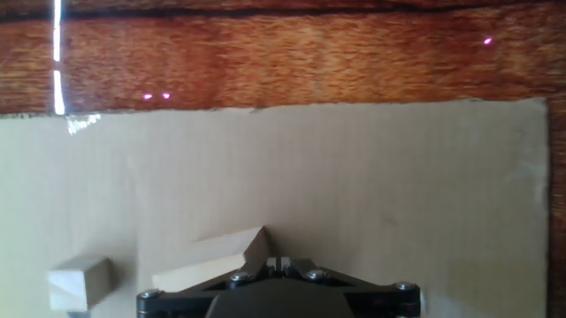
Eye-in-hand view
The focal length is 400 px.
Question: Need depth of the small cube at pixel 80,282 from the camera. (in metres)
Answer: I'd say 0.284 metres.

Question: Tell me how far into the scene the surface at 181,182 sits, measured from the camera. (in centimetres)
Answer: 30.0 centimetres from the camera.

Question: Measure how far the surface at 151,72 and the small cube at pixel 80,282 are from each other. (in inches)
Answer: I get 6.3 inches.

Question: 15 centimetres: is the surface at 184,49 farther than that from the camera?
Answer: Yep

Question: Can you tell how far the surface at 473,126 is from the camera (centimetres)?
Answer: 26.8 centimetres.

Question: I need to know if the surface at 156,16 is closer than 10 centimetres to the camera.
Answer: Nope

